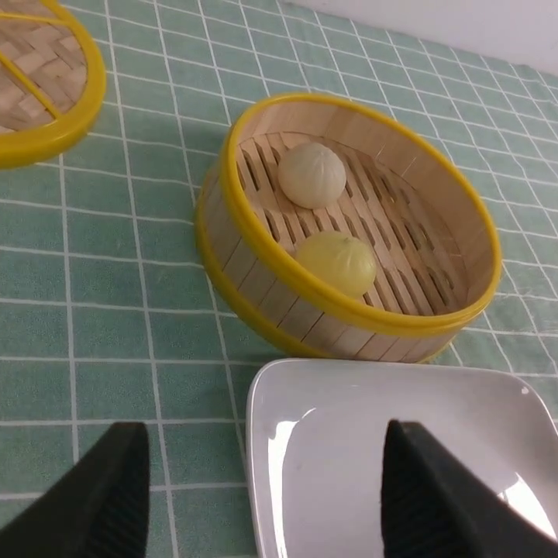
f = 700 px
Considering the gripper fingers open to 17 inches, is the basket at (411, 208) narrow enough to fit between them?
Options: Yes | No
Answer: Yes
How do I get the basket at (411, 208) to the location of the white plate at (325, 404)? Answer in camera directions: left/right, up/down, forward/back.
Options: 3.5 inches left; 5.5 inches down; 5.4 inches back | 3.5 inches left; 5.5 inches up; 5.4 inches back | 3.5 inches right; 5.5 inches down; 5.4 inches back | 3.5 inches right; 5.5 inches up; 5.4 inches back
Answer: 3.5 inches left; 5.5 inches down; 5.4 inches back
